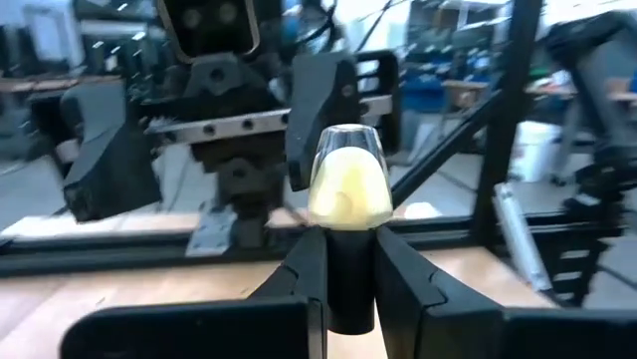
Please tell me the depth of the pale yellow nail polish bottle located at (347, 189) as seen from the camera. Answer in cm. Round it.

Close to 9 cm.

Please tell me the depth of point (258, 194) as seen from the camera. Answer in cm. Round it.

Close to 44 cm.

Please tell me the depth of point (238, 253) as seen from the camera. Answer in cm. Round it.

Close to 43 cm.

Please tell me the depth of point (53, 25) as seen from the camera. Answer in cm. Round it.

Close to 394 cm.

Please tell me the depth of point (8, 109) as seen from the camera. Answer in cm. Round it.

Close to 329 cm.

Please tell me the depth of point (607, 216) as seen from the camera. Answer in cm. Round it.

Close to 55 cm.

